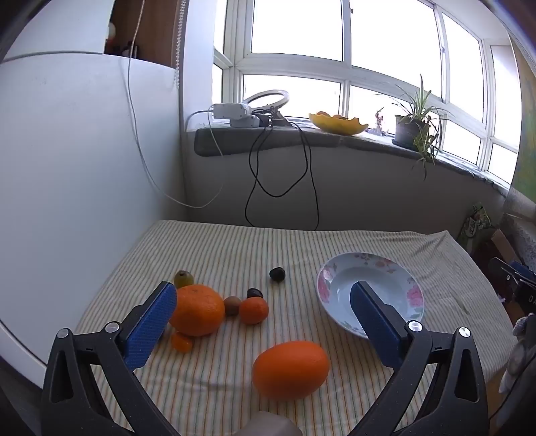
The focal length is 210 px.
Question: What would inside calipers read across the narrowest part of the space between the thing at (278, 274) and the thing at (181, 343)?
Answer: 0.16 metres

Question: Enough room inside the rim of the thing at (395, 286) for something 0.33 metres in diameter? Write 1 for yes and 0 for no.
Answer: 0

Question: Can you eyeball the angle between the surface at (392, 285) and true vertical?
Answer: 58°

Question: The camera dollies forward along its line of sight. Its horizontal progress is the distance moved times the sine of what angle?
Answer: 60°

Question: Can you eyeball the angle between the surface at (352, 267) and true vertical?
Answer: 62°

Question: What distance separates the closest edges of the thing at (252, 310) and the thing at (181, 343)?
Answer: 0.07 metres

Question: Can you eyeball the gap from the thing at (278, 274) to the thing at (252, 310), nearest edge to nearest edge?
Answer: 0.06 metres

